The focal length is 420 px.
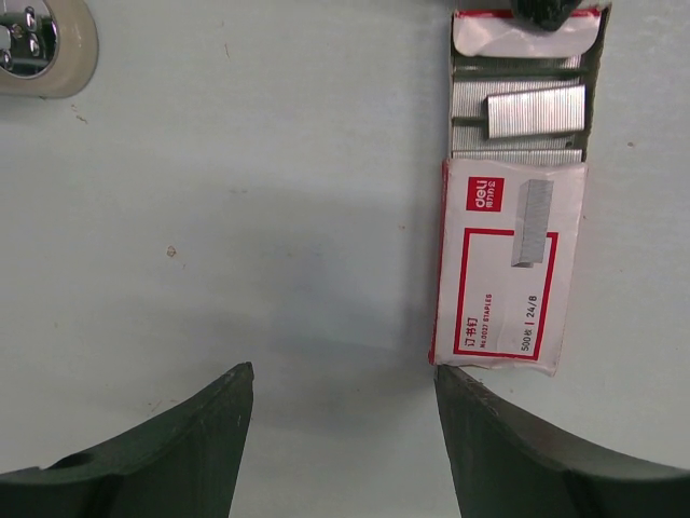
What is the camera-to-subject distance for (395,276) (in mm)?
148

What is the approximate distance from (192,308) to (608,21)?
0.17 m

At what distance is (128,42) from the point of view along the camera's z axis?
14.0 cm

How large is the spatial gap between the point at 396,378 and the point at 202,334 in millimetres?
80

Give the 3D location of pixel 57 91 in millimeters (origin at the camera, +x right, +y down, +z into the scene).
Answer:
(-102, -60, 146)

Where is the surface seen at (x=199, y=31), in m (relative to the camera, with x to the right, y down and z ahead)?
(-0.048, -0.074, 0.134)

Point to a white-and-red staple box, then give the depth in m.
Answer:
(506, 264), 0.129 m

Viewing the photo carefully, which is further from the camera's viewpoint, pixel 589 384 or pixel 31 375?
pixel 31 375

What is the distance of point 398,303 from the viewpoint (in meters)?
0.15

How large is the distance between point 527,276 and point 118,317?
0.16m

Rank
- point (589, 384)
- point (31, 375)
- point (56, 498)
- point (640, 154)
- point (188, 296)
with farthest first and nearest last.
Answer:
1. point (31, 375)
2. point (188, 296)
3. point (589, 384)
4. point (640, 154)
5. point (56, 498)

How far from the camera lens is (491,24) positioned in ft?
0.37

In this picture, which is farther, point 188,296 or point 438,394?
point 188,296

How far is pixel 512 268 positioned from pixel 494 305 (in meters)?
0.01

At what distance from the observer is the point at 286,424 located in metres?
0.18

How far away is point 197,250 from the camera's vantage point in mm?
160

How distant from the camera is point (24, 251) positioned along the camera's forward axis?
176mm

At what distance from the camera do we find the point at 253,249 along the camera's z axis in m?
0.15
